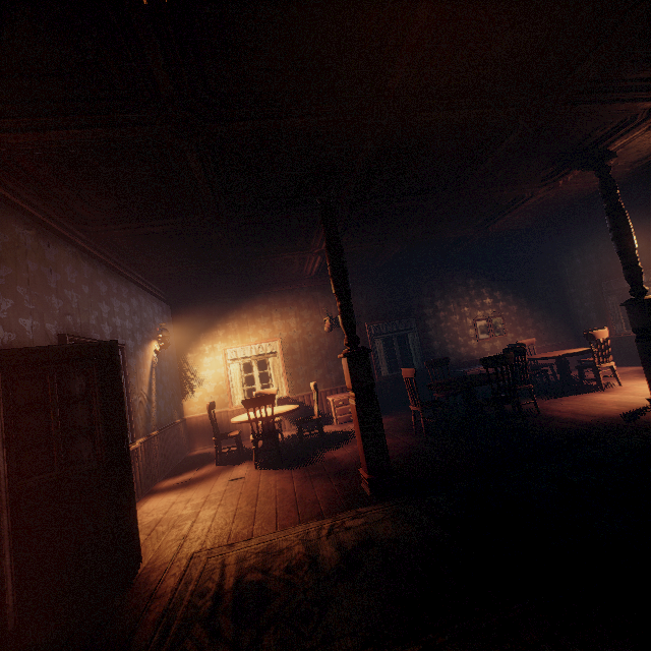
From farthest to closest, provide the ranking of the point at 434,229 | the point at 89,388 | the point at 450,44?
the point at 89,388 > the point at 434,229 > the point at 450,44

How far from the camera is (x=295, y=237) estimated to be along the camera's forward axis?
606 cm

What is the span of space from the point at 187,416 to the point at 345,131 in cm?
745

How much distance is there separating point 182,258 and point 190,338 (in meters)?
3.02

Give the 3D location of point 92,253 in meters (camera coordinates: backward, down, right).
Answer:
(-4.77, -1.05, -3.42)

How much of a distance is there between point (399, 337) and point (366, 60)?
8.98 metres

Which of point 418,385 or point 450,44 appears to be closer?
point 450,44

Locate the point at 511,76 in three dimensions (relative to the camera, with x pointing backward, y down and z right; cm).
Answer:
(-314, -240, 179)

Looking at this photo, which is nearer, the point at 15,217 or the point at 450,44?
the point at 450,44

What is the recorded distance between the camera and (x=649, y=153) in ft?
17.3

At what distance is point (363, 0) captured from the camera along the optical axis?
2227 millimetres

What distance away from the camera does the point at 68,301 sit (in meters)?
4.14

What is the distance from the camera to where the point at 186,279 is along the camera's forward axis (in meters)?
7.27

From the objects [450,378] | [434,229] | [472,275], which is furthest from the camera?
[472,275]

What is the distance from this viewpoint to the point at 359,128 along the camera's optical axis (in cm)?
347

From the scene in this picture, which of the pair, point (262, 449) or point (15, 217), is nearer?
point (15, 217)

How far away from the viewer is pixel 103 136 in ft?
9.73

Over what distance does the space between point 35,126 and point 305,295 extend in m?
6.74

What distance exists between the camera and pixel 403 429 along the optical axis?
643 cm

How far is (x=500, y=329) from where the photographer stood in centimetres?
990

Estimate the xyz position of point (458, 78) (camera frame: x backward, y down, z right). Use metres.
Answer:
(-3.05, -2.31, 1.24)

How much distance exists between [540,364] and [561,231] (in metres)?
3.81

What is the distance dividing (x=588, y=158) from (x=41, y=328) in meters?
7.82
